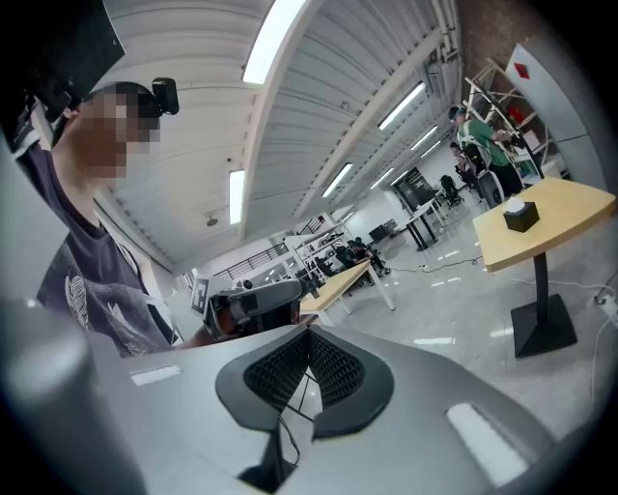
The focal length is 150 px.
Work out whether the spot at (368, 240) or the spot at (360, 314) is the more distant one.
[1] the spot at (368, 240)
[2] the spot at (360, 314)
[1]
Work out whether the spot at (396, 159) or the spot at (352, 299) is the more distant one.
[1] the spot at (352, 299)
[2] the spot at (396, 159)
[2]
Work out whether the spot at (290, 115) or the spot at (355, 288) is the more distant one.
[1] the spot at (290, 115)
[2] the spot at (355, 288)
[2]
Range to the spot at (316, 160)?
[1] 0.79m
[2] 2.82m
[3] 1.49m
[2]
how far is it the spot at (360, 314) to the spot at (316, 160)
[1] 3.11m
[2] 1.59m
[1]
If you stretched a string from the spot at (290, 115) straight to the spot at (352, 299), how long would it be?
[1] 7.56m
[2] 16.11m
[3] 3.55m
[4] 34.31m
[3]
